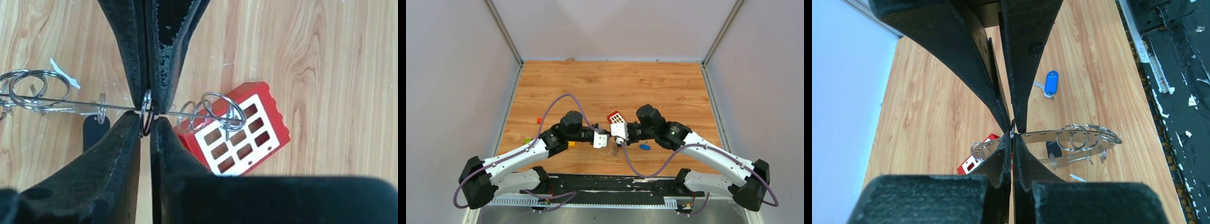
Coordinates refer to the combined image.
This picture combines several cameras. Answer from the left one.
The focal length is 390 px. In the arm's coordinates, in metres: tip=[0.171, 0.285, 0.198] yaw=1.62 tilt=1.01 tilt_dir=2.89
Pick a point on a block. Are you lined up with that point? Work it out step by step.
Block: pixel (253, 143)
Spot straight below the gripper: (61, 111)
Error right in the image ≈ 0.166 m
Error up in the image ≈ -0.031 m
Image right, in the arm's axes = (cos(yaw), sin(yaw)) = (cos(1.62), sin(1.62)) = (-0.049, 0.999)
Image up, in the arm's axes = (-sin(yaw), cos(yaw)) = (-0.999, -0.049)
Move = error right · image right + error up · image up = 0.166 · (-0.049, 0.999) + (-0.031) · (-0.999, -0.049) = (0.023, 0.167) m
Target = tip + move = (0.171, 0.285) + (0.023, 0.167) = (0.194, 0.452) m
Distance to move = √(0.023² + 0.167²) = 0.169 m
Lined up (within 0.02 m)? 0.169 ≥ 0.02, so no
